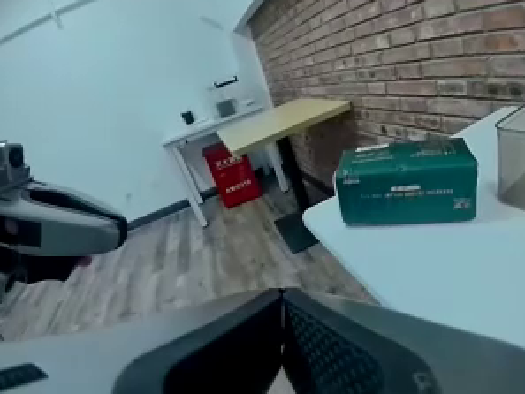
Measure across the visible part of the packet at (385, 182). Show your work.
Physical size ≈ 16.0 cm
Opposite edges: (334, 185), (475, 178)
Apparent size = √((475 - 334)² + (185 - 178)²) = 141 px
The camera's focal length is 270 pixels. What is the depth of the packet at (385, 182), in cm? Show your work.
Distance = focal length × physical size / apparent size = 270 × 16.0 / 141 = 30.6 cm
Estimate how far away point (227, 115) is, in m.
1.941
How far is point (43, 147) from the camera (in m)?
1.934
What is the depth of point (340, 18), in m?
1.059
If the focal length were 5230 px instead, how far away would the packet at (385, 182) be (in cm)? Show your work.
Distance = focal length × physical size / apparent size = 5230 × 16.0 / 141 = 593.5 cm
